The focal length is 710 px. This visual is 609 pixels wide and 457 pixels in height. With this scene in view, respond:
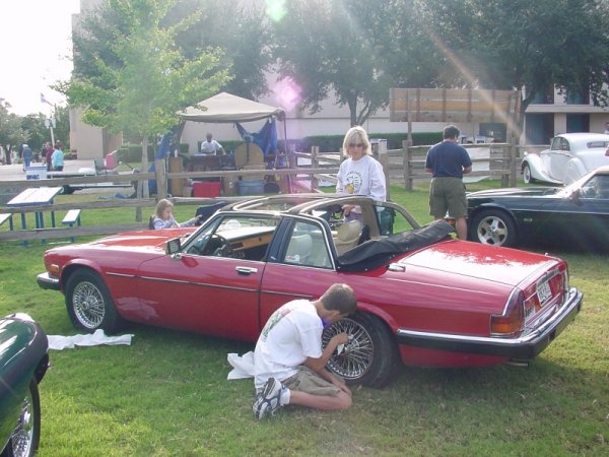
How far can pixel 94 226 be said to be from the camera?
11.7 meters

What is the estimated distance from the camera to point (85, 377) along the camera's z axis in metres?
5.42

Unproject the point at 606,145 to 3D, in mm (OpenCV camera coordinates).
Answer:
(7706, -2111, 18109)

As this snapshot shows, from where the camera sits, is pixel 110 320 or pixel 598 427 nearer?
pixel 598 427

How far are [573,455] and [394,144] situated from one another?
3811 cm

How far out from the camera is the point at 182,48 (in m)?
30.7

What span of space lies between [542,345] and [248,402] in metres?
1.99

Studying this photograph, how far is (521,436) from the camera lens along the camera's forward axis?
168 inches

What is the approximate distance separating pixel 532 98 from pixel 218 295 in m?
25.7

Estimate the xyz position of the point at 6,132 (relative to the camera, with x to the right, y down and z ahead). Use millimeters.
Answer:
(-28467, -9166, 67812)

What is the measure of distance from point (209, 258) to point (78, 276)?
152 centimetres

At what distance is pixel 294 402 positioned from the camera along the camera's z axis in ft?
15.0

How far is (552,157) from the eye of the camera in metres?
18.8

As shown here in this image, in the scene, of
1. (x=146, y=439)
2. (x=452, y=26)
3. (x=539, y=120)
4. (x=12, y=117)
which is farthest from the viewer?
(x=12, y=117)

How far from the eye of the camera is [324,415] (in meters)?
4.55

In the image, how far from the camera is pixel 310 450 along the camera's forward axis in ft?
13.5

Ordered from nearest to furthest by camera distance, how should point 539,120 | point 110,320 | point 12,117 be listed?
point 110,320
point 539,120
point 12,117

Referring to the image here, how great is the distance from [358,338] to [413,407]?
23.7 inches

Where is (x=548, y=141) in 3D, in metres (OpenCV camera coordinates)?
(16.79, -5.97, 48.81)

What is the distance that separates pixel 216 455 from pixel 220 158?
15.8 metres

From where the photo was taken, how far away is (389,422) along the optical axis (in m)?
4.47

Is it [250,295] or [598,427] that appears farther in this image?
[250,295]

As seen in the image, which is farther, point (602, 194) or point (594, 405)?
point (602, 194)
